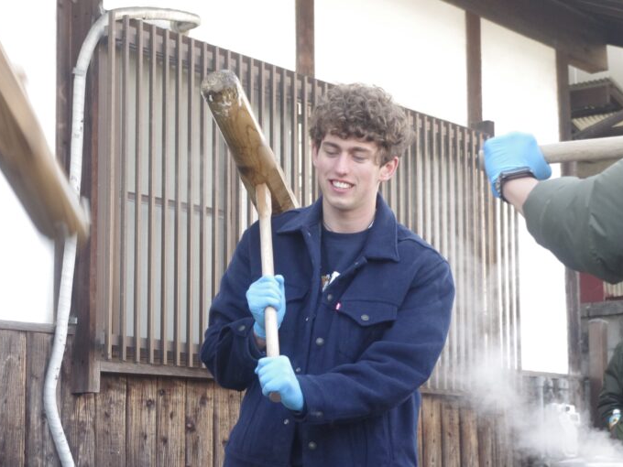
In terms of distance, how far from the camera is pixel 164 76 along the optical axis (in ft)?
21.6

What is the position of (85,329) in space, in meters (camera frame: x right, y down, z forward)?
(-1.08, 0.46, 6.10)

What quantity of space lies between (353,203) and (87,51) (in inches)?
96.9

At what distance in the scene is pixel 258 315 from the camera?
4.02m

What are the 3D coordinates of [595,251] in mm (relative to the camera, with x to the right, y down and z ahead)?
(631, 40, 2836)

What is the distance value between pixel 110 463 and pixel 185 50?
218cm

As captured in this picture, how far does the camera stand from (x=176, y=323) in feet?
21.5

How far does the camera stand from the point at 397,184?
8.29 metres

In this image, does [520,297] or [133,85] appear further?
[520,297]

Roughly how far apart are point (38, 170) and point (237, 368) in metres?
1.84

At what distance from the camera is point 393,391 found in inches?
155

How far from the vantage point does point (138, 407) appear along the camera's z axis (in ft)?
20.8

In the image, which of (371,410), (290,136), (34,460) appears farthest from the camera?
(290,136)

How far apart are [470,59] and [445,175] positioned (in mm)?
1236

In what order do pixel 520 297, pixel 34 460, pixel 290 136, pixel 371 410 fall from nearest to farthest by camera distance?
1. pixel 371 410
2. pixel 34 460
3. pixel 290 136
4. pixel 520 297

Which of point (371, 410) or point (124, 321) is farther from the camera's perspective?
point (124, 321)

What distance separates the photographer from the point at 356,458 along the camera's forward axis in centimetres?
398

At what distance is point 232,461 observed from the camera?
13.4ft

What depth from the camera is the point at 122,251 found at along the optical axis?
6.29m

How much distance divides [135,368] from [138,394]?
167 millimetres

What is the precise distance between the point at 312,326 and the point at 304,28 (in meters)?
4.11

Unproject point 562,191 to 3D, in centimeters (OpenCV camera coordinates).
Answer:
(58, -10, 294)

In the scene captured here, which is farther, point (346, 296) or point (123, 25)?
point (123, 25)
